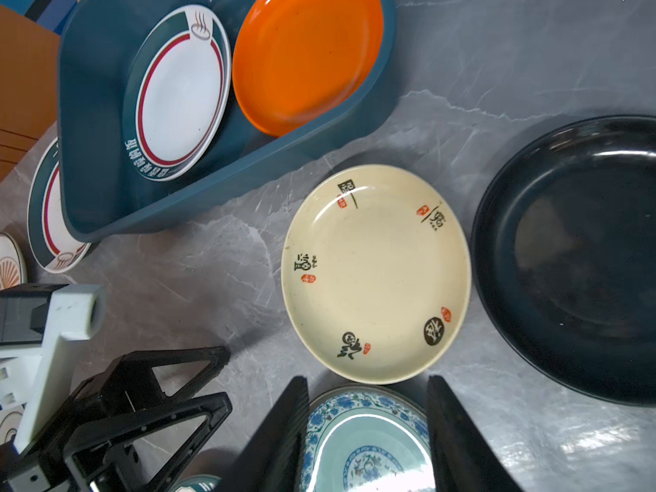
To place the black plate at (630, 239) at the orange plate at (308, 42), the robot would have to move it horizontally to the left in the image.
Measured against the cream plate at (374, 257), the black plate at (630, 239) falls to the right in the image.
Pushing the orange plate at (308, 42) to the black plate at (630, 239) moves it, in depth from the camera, closer
